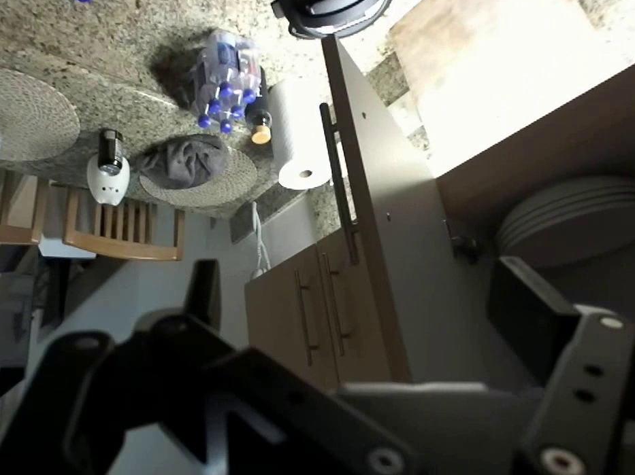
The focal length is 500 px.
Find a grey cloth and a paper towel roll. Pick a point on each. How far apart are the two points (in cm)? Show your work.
Grey cloth: at (187, 161), depth ~ 145.3 cm
Paper towel roll: at (302, 166), depth ~ 136.8 cm
Offset in the image plane ~ 33.0 cm
Depth offset = 145.3 - 136.8 = 8.5 cm
Straight-line distance = sqrt(offset in the image plane**2 + depth offset**2) = sqrt(33.0**2 + 8.5**2) = 34.1 cm
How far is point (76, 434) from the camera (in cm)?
8.3
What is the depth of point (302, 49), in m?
1.34
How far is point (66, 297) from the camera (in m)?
3.51
